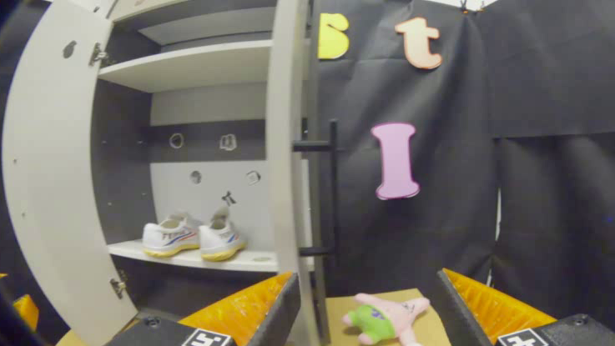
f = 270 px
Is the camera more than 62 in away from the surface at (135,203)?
nope
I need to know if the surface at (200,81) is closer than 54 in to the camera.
yep
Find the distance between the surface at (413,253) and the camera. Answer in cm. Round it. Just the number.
95
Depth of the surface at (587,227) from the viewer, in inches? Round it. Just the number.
17
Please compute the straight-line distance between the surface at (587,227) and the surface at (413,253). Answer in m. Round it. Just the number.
0.67
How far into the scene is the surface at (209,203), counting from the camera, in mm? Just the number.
735
